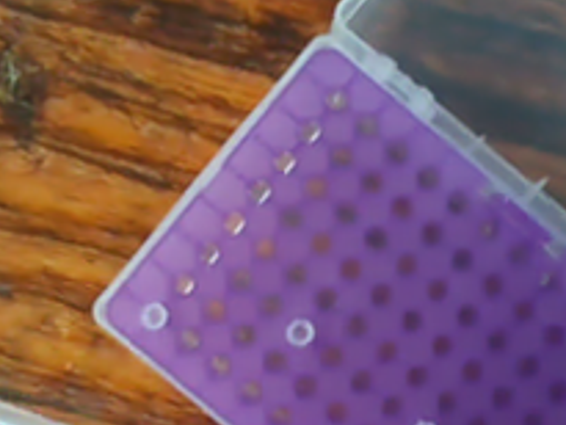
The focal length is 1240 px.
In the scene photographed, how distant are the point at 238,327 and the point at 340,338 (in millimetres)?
23

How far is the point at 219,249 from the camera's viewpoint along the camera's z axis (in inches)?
10.91

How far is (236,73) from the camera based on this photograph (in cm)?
32.2

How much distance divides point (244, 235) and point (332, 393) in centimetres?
4.0

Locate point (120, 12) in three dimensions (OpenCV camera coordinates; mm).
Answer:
(-41, -51, 323)

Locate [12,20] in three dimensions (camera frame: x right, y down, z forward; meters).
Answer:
(-0.069, -0.049, 0.323)

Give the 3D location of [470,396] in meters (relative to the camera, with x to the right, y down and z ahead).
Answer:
(0.042, 0.041, 0.275)

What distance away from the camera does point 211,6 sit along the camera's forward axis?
1.059 feet

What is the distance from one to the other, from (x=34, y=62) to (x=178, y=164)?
4.5 cm

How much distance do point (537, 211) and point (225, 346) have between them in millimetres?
76

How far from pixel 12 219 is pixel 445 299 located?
117 mm

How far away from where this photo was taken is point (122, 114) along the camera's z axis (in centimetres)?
32.3

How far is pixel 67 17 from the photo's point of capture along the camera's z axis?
32.3cm

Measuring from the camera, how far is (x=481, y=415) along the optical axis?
275 mm

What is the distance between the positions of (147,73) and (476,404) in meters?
0.120

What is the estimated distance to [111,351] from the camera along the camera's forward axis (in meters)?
0.322

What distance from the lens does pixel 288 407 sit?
276mm

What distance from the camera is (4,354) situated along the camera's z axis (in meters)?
0.322
